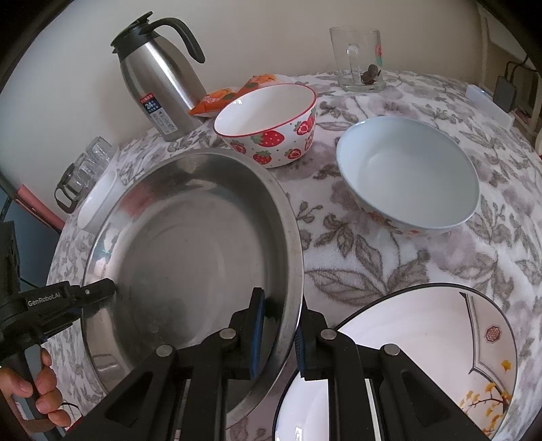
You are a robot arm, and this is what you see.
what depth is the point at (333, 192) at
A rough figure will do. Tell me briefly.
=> Its depth is about 181 millimetres.
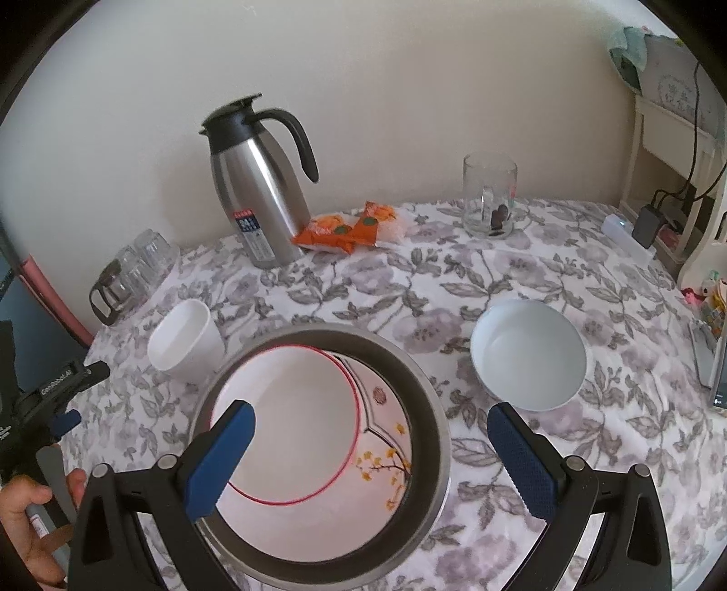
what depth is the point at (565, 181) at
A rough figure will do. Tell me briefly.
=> Its depth is about 423 millimetres.
